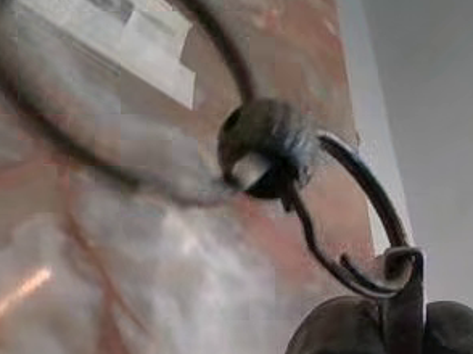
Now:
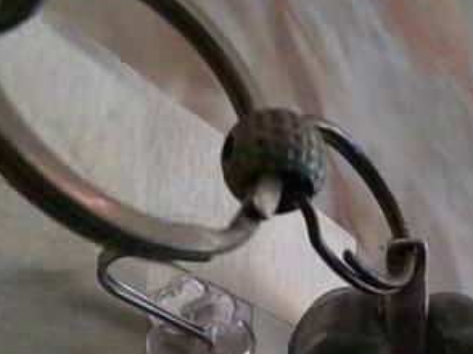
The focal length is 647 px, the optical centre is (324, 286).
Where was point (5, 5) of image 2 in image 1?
on the gripper
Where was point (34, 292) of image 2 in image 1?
out of view
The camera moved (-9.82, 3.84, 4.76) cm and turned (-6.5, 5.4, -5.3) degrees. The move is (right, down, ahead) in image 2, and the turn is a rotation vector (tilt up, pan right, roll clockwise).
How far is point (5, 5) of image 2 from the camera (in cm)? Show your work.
Match in image 1: it moves with the camera, so can't triangulate
Depth by eye: about 7.0 cm
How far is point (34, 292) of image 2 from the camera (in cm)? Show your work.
Match in image 1: out of view, so can't triangulate
Depth by eye: about 9.5 cm
